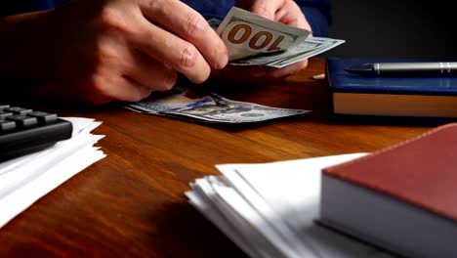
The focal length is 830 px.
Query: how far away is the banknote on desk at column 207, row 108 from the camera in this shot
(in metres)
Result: 0.633 metres
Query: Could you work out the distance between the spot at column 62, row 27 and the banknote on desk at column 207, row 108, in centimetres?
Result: 13.4 centimetres
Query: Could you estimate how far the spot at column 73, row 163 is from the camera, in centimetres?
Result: 49.3 centimetres
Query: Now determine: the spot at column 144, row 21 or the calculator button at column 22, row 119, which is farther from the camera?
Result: the spot at column 144, row 21
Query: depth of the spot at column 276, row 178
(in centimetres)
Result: 43.8 centimetres
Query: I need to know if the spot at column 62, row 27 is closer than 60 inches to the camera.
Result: yes
